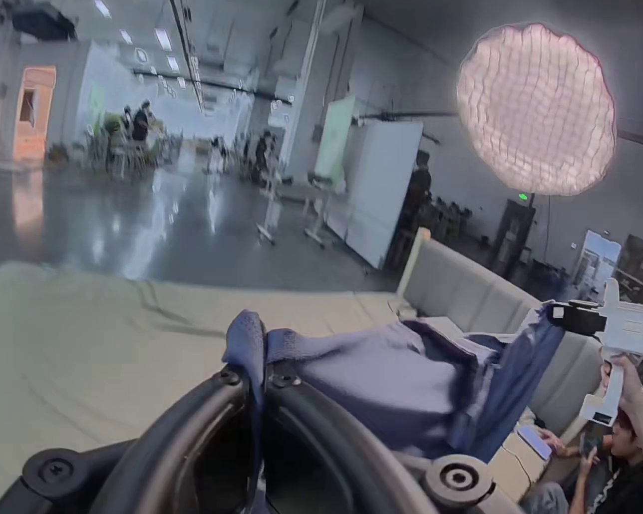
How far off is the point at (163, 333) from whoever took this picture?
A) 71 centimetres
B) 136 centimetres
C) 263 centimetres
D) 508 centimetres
A
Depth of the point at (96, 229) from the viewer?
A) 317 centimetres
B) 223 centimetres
B
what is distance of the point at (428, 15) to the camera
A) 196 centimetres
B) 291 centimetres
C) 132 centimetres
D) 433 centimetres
D
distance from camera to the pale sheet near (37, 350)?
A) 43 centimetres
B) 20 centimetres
A
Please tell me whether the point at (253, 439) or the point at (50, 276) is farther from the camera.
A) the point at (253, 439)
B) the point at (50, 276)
B
